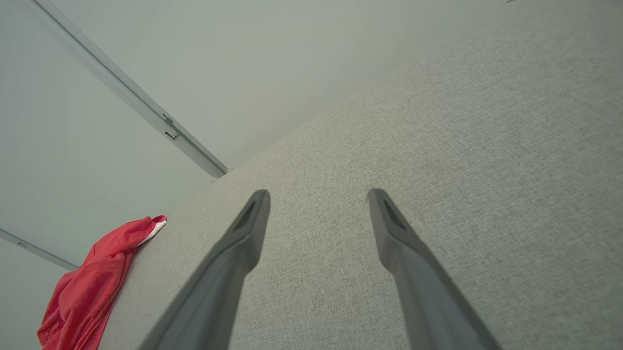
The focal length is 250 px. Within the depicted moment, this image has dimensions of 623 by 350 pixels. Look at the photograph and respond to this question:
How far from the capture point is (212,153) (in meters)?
0.812

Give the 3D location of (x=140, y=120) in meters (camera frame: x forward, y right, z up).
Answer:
(0.721, -0.494, 0.159)

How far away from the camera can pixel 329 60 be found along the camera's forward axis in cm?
64.8

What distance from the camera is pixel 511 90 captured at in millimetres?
226

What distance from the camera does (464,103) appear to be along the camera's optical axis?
247mm

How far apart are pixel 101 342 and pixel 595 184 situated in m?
0.554

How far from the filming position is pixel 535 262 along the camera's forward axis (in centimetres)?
14.2

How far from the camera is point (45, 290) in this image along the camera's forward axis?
1.050 m

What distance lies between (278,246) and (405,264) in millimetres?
200

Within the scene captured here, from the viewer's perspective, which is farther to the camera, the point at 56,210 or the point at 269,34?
the point at 56,210

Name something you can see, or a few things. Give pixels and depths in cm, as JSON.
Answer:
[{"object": "garment", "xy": [92, 290], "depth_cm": 36.5}]

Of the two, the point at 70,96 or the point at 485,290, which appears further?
the point at 70,96

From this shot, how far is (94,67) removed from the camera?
2.023ft

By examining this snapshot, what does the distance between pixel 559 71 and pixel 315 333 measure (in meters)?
0.300

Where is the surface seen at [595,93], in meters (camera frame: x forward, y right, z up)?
(0.179, 0.215, 0.062)

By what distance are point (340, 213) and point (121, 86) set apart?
0.730 m

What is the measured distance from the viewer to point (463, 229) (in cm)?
17.3

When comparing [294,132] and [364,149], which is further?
[294,132]
